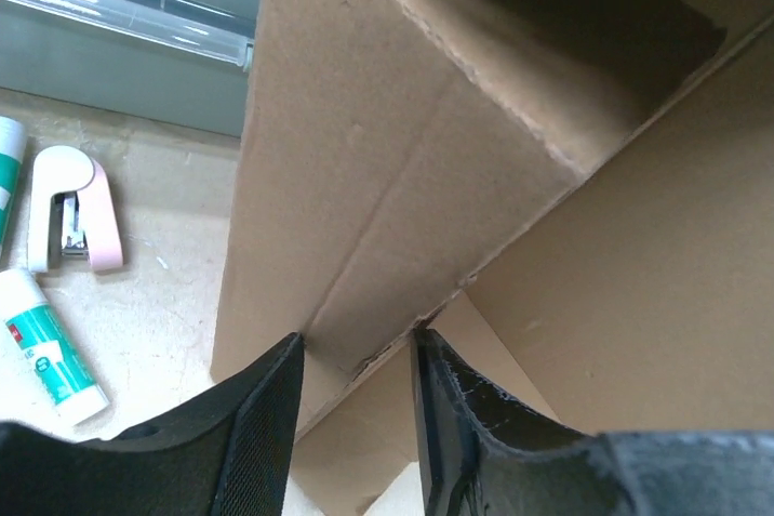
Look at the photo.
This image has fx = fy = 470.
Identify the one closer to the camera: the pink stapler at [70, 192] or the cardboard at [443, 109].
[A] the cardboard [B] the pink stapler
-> A
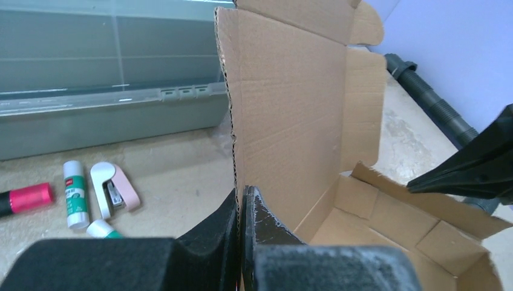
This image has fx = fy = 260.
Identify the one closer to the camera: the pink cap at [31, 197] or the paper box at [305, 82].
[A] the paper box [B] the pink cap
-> A
